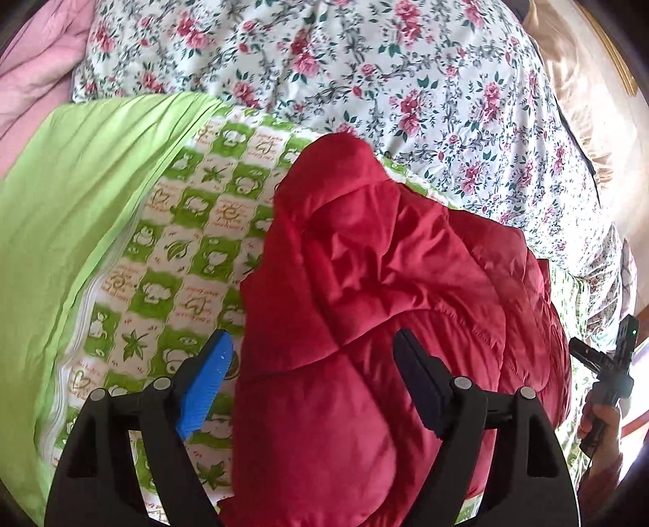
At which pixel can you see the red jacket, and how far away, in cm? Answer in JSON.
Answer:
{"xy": [390, 308], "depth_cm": 14.1}

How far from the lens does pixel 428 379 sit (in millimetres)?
71

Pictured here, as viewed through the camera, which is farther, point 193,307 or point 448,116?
point 448,116

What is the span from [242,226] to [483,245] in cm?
23.4

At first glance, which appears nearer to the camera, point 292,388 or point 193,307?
point 292,388

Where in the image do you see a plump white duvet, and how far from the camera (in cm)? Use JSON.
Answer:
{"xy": [365, 69], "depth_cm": 21.0}

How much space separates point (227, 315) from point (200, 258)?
59 mm

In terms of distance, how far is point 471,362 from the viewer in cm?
13.4

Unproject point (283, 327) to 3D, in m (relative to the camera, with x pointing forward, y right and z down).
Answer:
(0.127, -0.015, 0.032)

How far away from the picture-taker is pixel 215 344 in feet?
0.301

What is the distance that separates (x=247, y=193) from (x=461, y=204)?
1.085 ft

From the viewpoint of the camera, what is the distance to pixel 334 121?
272 mm

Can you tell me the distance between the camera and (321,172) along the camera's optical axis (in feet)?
0.535

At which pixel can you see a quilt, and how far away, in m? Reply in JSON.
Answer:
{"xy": [175, 251], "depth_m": 0.203}

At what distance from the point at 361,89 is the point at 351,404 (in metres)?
0.297

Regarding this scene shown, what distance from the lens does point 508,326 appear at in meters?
0.160

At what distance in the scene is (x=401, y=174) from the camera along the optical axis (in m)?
0.299

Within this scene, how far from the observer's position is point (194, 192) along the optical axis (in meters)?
0.227

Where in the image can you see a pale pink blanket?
(33,69)

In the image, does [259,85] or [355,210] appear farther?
[259,85]

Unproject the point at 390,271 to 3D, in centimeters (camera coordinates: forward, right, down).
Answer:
(15.7, 5.0, 0.4)
